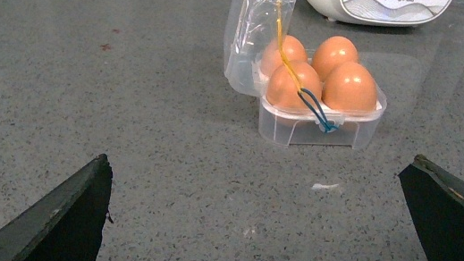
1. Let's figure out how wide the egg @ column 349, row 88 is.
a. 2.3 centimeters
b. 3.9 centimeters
b. 3.9 centimeters
